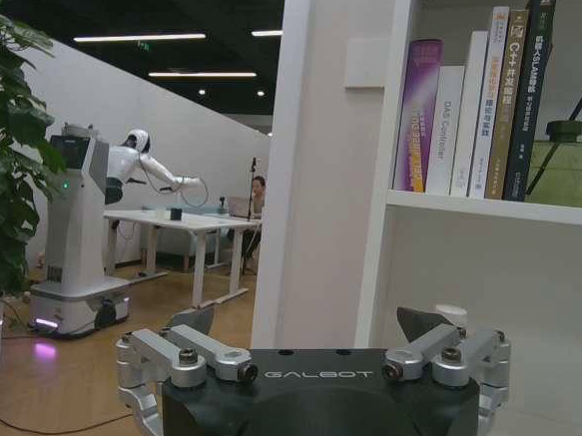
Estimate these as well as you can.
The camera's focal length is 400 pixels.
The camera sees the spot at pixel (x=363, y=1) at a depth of 0.7 m.
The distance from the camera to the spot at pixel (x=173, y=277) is 4.3 m.
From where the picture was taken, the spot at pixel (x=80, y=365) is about 2.1 m away.
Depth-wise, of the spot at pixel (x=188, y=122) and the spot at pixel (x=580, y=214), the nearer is the spot at pixel (x=580, y=214).
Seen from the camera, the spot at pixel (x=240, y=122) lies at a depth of 6.8 m.
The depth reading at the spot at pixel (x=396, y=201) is 0.5 m.
